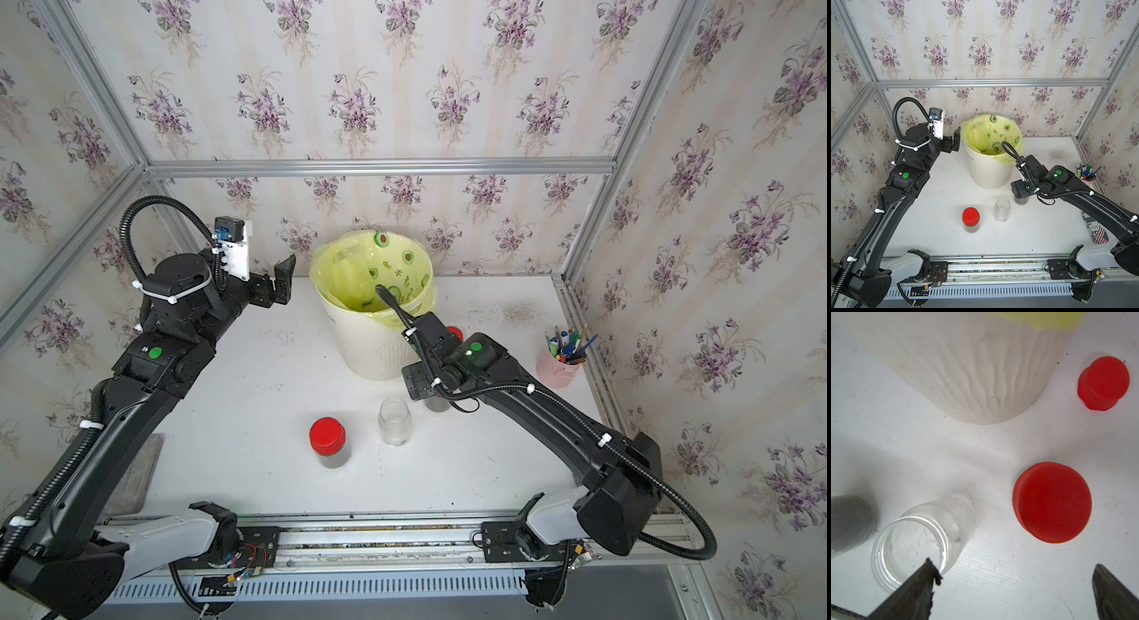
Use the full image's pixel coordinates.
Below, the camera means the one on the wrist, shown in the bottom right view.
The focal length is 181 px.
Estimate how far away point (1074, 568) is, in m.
0.28
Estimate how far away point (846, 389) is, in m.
0.28
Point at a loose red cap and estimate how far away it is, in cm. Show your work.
Pixel: (1103, 383)
Opposite edges: (1088, 366), (1118, 400)
Apparent size = sqrt((1118 - 1088)**2 + (400 - 366)**2) = 45 px
True size ~ 6.4 cm
Depth = focal length * true size / apparent size = 181 * 6.4 / 45 = 25.7 cm
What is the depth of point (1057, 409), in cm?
29.1
